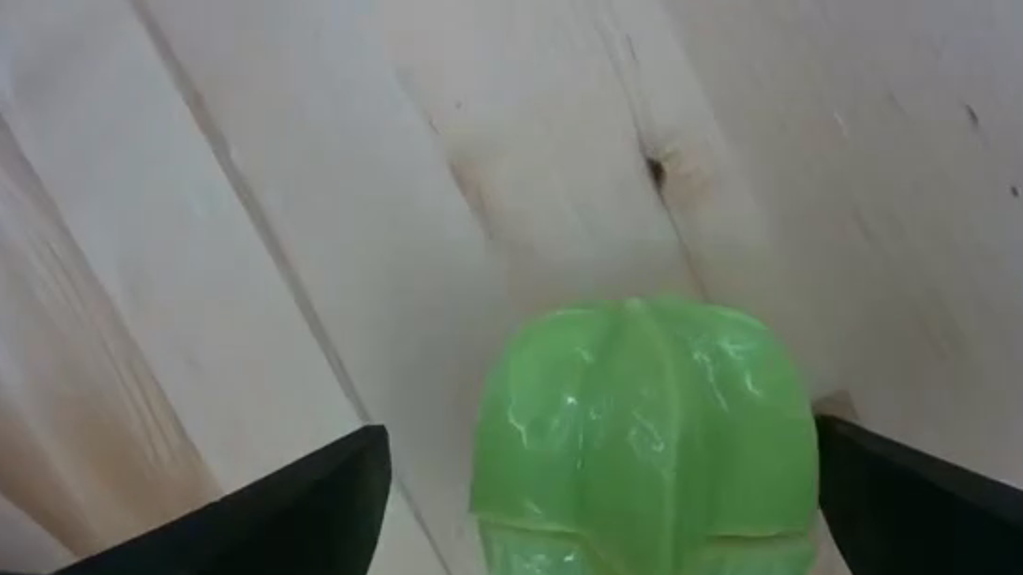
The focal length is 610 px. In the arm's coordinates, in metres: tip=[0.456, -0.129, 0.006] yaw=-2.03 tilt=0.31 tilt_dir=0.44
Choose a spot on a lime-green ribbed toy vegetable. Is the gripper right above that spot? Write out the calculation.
Lime-green ribbed toy vegetable: pixel (645, 476)
Spot straight below the gripper: (596, 449)
Error right in the image ≈ 0.011 m
Error up in the image ≈ 0.005 m, ignoring height (the point only appears below the landing spot because of the viewpoint)
Image right, in the arm's axes = (cos(yaw), sin(yaw)) = (cos(-2.03), sin(-2.03)) = (-0.443, -0.896)
Image up, in the arm's axes = (-sin(yaw), cos(yaw)) = (0.896, -0.443)
Move = error right × image right + error up × image up = 0.011 × (-0.443, -0.896) + 0.005 × (0.896, -0.443) = (0.000, -0.012) m
Goal = tip + move = (0.456, -0.129) + (0.000, -0.012) = (0.456, -0.141) m
Length of the move = √(0.000² + (-0.012)²) = 0.012 m
Lined up (within 0.02 m)? 0.012 < 0.02, so yes
